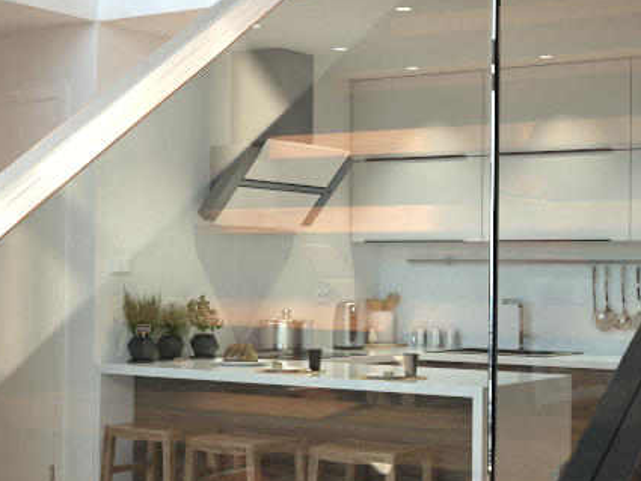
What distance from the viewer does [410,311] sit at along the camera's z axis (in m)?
1.28

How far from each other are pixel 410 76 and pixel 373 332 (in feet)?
0.82

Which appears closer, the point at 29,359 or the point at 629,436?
the point at 29,359

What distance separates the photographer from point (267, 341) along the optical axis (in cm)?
109

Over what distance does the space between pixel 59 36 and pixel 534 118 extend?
5.03 metres

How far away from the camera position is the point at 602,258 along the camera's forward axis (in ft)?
5.45

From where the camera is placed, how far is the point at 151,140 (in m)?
0.98

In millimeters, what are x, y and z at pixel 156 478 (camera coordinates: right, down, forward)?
(-120, 174, 980)

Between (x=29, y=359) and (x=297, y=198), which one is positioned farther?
(x=297, y=198)

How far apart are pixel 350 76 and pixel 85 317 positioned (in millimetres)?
385

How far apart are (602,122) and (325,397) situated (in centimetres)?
67

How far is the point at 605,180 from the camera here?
65.7 inches

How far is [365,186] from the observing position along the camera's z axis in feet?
3.98

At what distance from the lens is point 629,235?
173 cm

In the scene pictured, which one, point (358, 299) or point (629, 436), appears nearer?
point (358, 299)

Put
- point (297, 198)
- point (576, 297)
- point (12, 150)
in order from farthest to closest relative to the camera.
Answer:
point (12, 150) > point (576, 297) > point (297, 198)

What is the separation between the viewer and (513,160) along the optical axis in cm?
146

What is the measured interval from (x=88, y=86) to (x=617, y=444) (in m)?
4.79

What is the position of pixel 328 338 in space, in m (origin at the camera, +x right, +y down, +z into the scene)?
(0.01, 0.09, 1.16)

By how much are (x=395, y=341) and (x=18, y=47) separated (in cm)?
546

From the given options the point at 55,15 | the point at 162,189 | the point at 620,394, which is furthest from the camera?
the point at 55,15

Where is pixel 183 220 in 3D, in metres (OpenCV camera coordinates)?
(-0.10, -0.01, 1.01)

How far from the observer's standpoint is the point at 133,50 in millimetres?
6319
